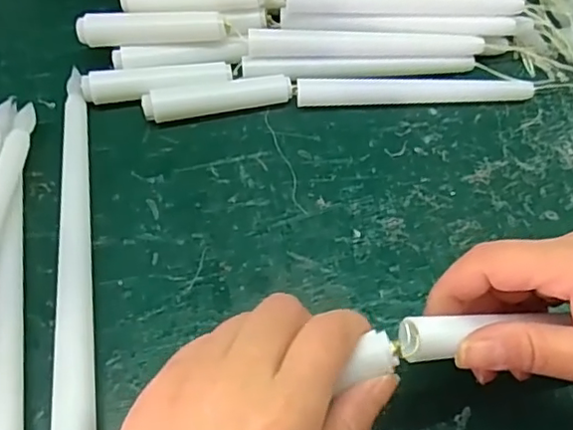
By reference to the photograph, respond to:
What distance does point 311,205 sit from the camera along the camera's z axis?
342mm

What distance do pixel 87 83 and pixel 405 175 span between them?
19.5cm

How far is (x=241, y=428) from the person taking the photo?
18.7cm

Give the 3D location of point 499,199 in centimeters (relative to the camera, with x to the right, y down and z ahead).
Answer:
(12.4, -0.9, 34.4)

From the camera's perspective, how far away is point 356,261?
0.326 meters

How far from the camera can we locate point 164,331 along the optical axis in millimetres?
308

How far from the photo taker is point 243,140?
1.193 ft

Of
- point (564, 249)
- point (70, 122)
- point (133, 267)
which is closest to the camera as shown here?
point (564, 249)

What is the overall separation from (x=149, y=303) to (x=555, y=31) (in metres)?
0.309

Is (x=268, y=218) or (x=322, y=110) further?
(x=322, y=110)

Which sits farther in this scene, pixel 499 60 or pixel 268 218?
pixel 499 60

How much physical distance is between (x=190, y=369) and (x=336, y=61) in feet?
0.784

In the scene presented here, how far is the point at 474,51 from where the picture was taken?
0.379 meters

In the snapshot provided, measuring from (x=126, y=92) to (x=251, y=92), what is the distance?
7.4 centimetres

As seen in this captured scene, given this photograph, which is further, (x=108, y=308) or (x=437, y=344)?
(x=108, y=308)

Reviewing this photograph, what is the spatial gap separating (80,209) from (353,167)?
154 millimetres

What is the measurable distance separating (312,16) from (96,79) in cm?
13.5

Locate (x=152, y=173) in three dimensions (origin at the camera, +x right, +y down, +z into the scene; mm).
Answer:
(-77, -24, 353)

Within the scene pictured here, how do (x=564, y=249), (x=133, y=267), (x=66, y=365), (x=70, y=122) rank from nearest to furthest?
(x=564, y=249) → (x=66, y=365) → (x=133, y=267) → (x=70, y=122)

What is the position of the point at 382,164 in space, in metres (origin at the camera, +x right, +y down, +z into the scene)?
(0.057, -0.030, 0.355)

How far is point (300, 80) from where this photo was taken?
1.200 feet

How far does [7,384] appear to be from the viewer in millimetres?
288

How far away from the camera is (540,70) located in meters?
0.389
